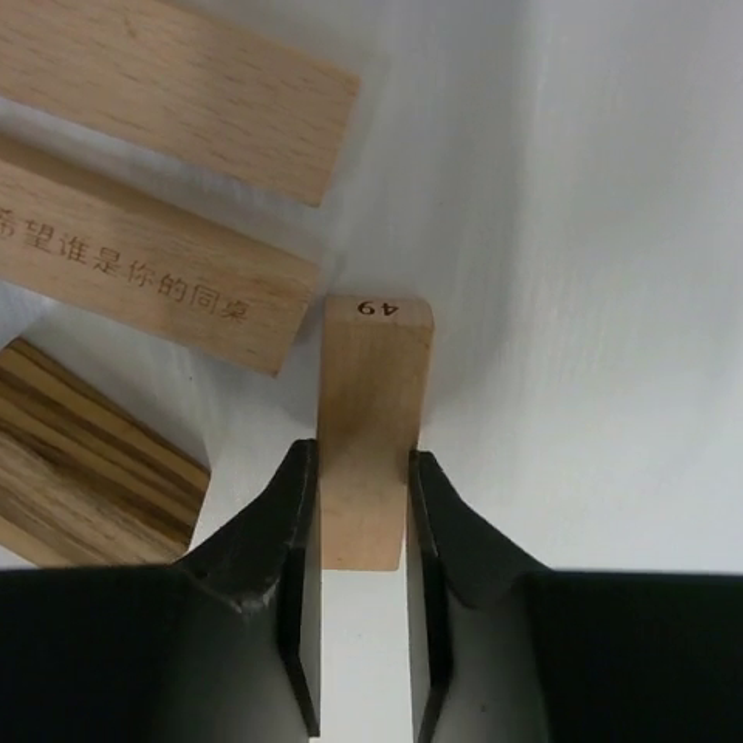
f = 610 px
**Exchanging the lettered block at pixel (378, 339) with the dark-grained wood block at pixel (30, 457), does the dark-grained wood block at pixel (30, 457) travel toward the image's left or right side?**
Right.

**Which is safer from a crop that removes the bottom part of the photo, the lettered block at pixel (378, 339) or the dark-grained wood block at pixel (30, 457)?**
The lettered block.

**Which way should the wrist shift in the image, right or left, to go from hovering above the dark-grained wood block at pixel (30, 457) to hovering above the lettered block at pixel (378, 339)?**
Right.

